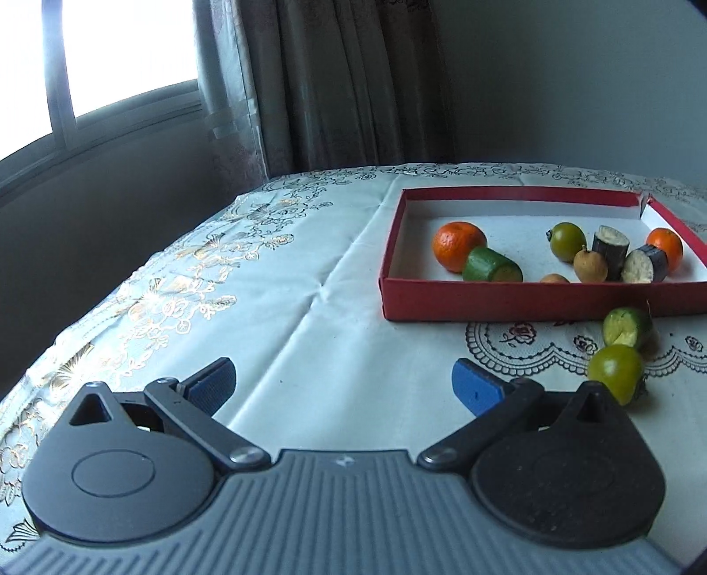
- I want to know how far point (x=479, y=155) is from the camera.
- The camera is 115.6 cm from point (x=479, y=155).
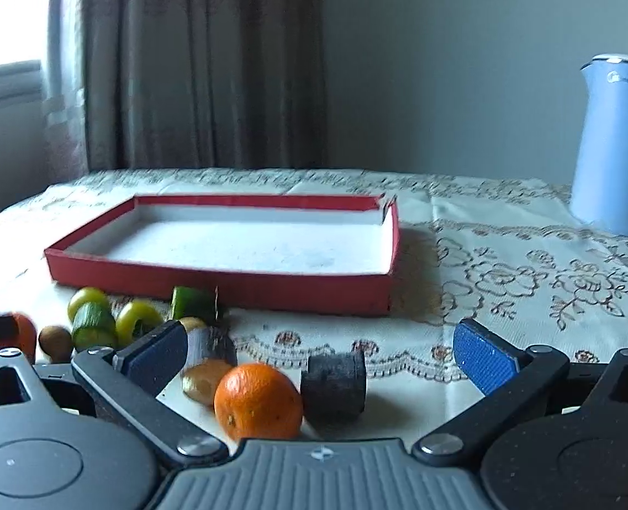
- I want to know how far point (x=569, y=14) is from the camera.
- The camera is 81.1 cm from point (x=569, y=14).
